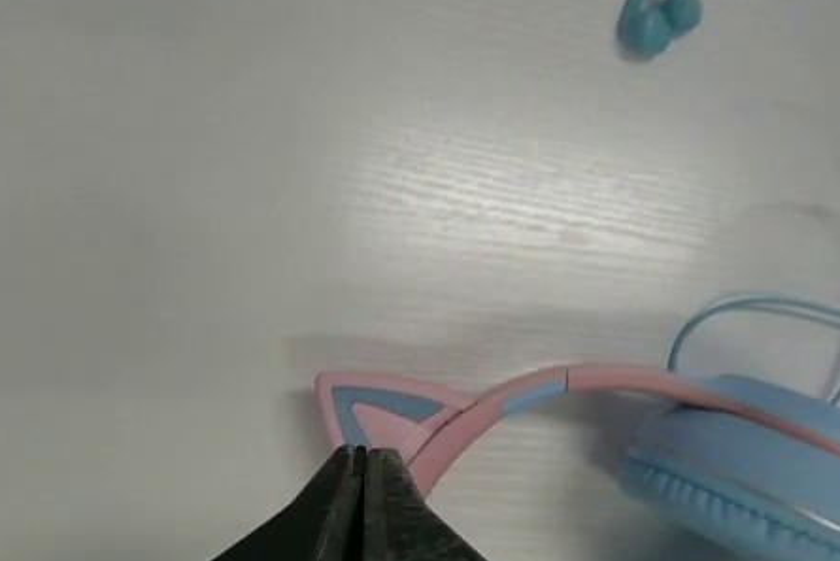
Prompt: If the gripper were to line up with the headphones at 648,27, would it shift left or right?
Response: The headphones at 648,27? right.

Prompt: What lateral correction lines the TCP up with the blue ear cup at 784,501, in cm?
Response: 11.9cm to the right.

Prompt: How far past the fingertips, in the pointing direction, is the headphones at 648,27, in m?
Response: About 0.193m, forward only.

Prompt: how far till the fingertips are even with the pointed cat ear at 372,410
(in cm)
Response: 5.8cm in the pointing direction.

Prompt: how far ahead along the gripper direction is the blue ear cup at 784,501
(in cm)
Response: 2.3cm.

